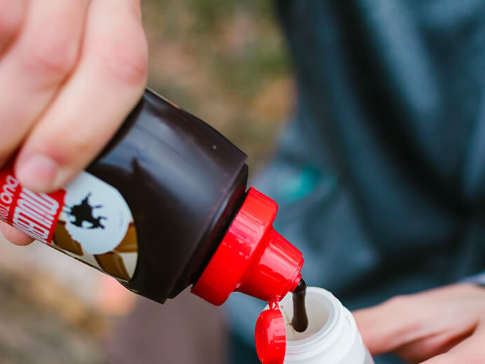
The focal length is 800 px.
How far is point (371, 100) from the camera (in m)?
0.466
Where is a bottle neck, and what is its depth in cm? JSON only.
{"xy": [319, 349], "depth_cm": 32.8}
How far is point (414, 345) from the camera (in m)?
0.390
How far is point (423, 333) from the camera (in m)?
0.385
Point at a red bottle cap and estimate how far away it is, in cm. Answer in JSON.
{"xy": [251, 256], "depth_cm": 31.5}
